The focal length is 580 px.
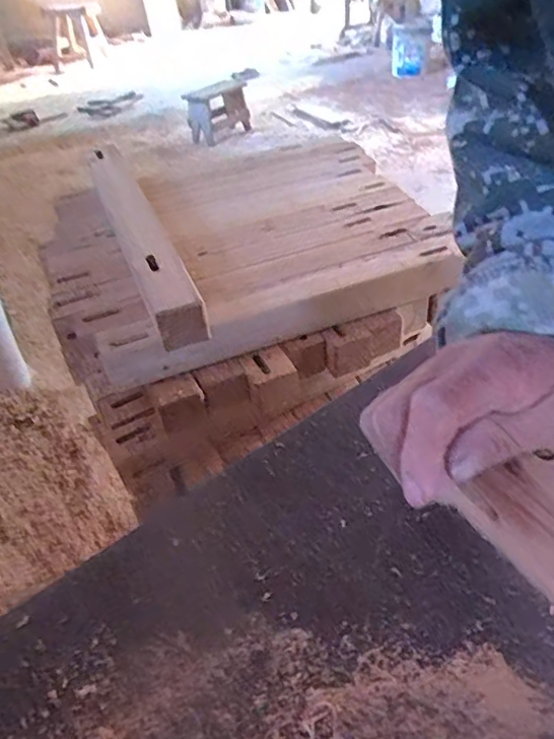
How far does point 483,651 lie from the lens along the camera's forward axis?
27.8 centimetres

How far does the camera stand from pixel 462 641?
0.927 feet

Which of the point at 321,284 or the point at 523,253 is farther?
the point at 321,284

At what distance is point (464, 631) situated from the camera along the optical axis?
286 millimetres

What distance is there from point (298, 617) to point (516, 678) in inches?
4.11

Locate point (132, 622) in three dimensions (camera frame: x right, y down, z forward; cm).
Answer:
(-7.5, 13.1, 30.2)

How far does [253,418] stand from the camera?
69.9 centimetres

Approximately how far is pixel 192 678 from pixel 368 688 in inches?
3.28

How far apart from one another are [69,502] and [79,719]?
1.200 meters

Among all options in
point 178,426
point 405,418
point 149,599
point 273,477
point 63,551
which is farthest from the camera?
point 63,551

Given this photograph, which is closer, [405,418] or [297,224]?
[405,418]

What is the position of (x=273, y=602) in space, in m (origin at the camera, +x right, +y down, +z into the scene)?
(-0.002, 0.122, 0.305)

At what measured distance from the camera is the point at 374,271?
2.226 feet

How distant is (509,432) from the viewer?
0.928 ft

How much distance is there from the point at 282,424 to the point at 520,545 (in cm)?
43.4

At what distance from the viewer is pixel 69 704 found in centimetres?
27.2

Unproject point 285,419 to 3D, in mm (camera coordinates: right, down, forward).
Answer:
(11, 62, 718)

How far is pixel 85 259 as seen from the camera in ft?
2.422

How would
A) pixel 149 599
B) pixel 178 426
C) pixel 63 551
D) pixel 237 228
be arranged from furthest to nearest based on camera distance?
1. pixel 63 551
2. pixel 237 228
3. pixel 178 426
4. pixel 149 599

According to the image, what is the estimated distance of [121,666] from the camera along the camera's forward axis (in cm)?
28.4

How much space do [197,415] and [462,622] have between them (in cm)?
42.4

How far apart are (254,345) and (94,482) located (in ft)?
3.063
